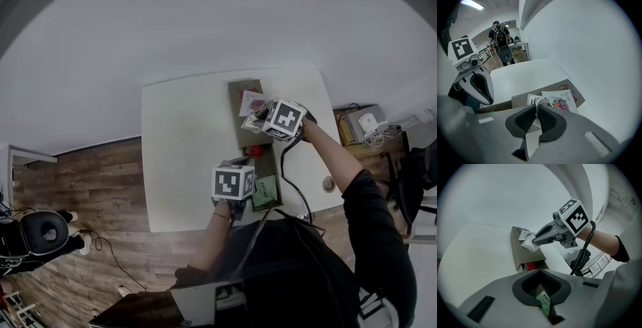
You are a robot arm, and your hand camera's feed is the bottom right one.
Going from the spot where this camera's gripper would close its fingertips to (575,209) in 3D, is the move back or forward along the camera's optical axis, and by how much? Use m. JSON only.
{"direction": "back", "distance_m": 0.039}

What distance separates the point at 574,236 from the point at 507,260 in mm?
255

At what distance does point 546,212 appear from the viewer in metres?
0.378

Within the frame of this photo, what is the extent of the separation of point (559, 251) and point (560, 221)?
117.6cm

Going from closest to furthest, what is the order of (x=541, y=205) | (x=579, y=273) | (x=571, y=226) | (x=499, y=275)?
(x=571, y=226) → (x=499, y=275) → (x=541, y=205) → (x=579, y=273)

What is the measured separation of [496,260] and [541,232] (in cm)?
21.4

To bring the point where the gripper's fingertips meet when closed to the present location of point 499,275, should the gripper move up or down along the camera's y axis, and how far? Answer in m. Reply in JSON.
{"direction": "down", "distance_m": 0.048}

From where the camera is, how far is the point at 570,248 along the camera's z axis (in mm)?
1409

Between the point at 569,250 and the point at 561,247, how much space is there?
666mm

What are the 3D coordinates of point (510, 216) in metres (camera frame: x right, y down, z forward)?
(-0.210, -0.213, 0.289)

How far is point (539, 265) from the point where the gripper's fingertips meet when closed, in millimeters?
122

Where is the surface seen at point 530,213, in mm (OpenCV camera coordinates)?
(-67, -258, 339)

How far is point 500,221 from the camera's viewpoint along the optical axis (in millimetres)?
271

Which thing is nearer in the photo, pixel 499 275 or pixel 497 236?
pixel 499 275

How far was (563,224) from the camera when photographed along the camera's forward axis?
117mm

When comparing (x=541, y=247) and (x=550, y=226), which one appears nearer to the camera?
(x=550, y=226)

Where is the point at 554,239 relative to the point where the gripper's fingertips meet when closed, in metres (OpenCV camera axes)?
(0.038, -0.073, 0.039)

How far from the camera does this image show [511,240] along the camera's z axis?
0.806ft

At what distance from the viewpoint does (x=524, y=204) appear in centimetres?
26.9

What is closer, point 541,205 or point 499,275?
point 499,275

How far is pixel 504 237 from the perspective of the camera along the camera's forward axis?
0.829ft

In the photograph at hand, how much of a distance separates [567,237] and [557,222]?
0.056 metres

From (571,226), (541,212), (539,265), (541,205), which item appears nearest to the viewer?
(571,226)

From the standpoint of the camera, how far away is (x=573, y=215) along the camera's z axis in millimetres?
80

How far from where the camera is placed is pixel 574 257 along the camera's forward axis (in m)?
1.538

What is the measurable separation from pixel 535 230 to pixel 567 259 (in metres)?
1.845

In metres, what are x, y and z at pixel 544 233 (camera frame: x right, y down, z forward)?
(0.017, -0.042, 0.160)
